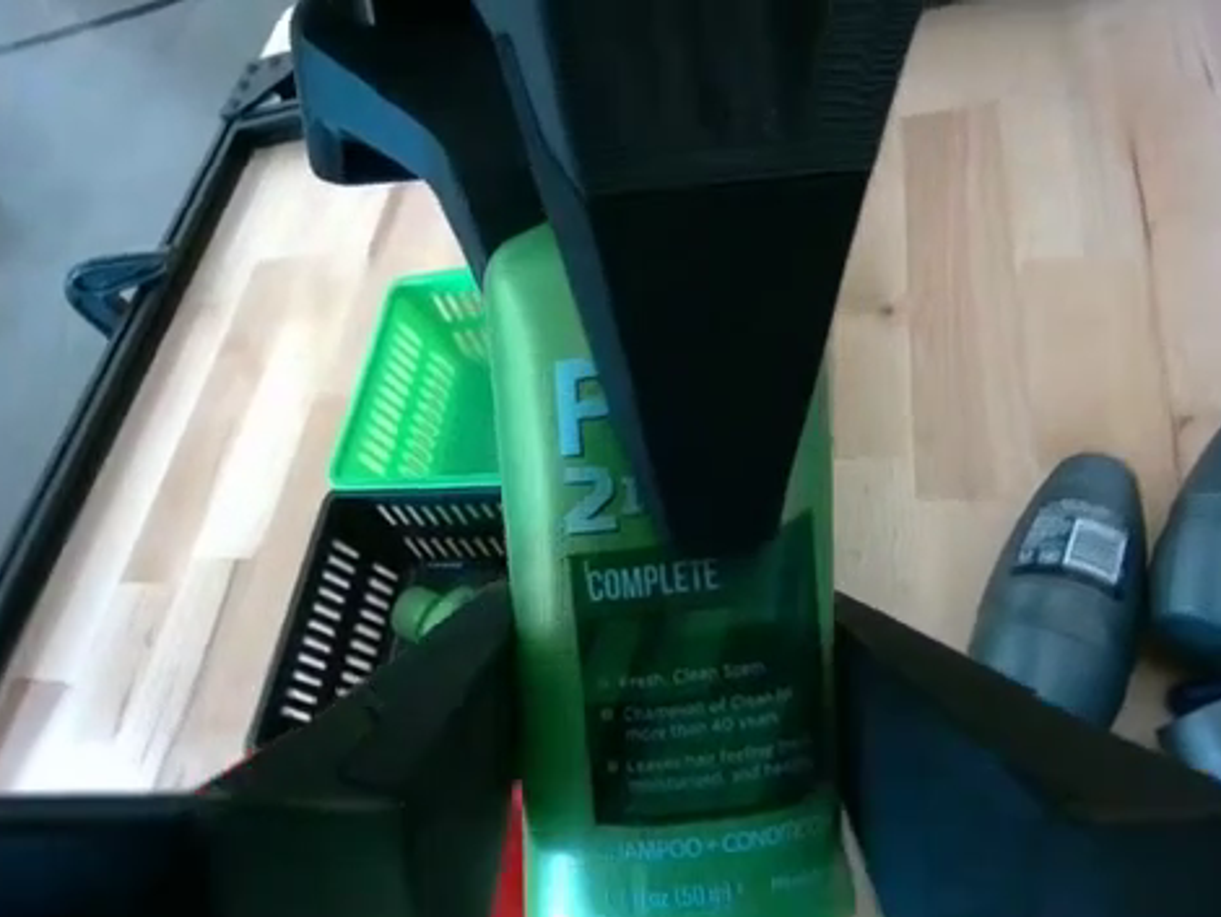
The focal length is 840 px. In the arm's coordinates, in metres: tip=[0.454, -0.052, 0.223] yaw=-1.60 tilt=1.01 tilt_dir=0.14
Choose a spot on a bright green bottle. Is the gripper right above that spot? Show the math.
Bright green bottle: pixel (668, 598)
Spot straight below the gripper: (669, 621)
Offset right in the picture ≈ 0.004 m
Offset up in the picture ≈ -0.010 m, ignoring height (the point only appears above the landing spot because of the viewpoint)
Picture right, in the arm's axes = (cos(yaw), sin(yaw)) = (cos(-1.60), sin(-1.60)) = (-0.029, -1.000)
Picture up, in the arm's axes = (-sin(yaw), cos(yaw)) = (1.000, -0.029)
Move = offset right * picture right + offset up * picture up = 0.004 * (-0.029, -1.000) + (-0.010) * (1.000, -0.029) = (-0.010, -0.004) m
Goal = tip + move = (0.454, -0.052) + (-0.010, -0.004) = (0.444, -0.056) m
Distance to move = sqrt((-0.010)^2 + (-0.004)^2) = 0.011 m
Lined up (within 0.02 m)? 0.011 < 0.02, so yes
